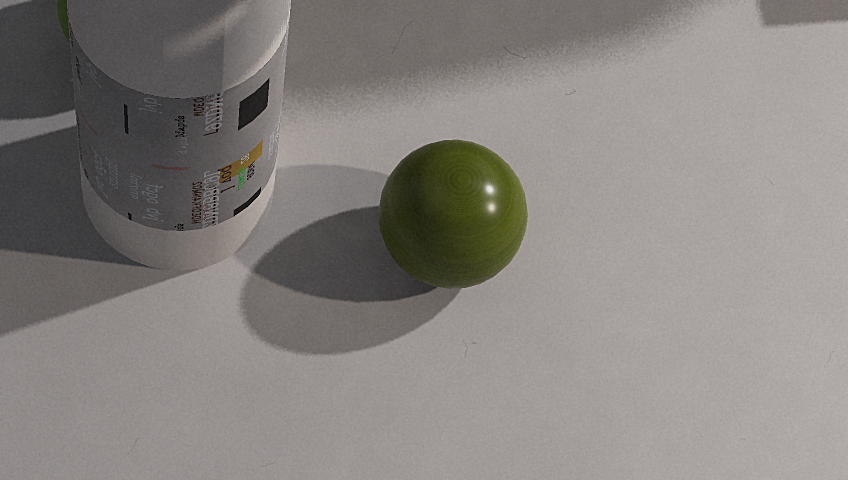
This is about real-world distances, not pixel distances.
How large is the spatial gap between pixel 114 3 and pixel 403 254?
8.35 inches

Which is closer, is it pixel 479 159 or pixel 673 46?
pixel 479 159

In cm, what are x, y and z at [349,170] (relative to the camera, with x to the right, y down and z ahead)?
(-3.5, -3.2, 101.1)

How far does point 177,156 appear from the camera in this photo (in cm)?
88.3

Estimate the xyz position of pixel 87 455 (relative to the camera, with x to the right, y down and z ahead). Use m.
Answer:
(-0.145, 0.093, 0.936)

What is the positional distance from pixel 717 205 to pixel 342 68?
0.19 meters

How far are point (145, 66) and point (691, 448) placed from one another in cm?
31.1

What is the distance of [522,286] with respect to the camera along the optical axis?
0.99 meters

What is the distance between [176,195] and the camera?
91.4cm

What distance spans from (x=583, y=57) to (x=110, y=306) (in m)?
0.26

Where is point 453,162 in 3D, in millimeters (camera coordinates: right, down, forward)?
(13, -34, 944)

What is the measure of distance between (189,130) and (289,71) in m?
0.17

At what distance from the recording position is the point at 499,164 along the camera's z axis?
3.129ft

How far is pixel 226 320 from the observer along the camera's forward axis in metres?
0.97

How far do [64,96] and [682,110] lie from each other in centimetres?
29.4

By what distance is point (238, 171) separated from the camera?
2.999 feet

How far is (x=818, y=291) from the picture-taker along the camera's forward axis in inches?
39.71

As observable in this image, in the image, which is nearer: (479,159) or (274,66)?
(274,66)

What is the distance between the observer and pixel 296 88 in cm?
102.8

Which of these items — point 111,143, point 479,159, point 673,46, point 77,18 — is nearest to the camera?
point 77,18

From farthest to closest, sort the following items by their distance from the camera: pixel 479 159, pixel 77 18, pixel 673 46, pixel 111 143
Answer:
pixel 673 46 → pixel 479 159 → pixel 111 143 → pixel 77 18

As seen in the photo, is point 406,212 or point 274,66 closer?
point 274,66

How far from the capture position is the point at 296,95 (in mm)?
1026
